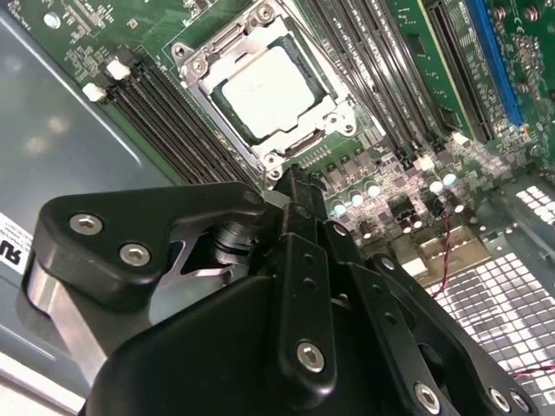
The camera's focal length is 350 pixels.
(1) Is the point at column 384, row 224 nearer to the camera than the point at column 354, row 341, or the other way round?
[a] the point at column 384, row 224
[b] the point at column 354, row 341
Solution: b
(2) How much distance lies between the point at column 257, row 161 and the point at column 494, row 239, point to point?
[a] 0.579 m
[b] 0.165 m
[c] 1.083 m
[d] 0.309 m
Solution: b
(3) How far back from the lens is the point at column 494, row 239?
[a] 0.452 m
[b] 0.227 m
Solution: b
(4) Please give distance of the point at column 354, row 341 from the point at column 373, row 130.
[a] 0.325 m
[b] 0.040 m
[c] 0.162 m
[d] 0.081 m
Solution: c
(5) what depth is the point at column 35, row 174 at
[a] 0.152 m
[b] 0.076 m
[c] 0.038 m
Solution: a
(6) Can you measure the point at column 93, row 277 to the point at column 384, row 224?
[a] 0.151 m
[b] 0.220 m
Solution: b
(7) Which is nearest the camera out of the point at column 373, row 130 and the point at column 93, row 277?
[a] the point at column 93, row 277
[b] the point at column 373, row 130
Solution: a
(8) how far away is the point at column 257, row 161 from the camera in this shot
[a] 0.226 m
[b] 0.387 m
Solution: a
